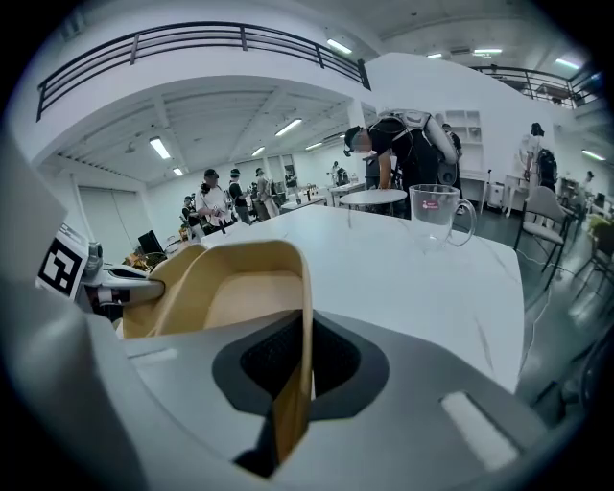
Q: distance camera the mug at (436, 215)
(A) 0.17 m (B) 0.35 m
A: A
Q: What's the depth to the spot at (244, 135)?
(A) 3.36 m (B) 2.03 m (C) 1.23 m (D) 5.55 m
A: A
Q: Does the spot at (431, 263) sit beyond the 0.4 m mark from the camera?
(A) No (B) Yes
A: A
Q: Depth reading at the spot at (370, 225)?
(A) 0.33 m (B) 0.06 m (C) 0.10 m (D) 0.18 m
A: A
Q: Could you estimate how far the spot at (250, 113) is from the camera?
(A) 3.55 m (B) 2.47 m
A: B
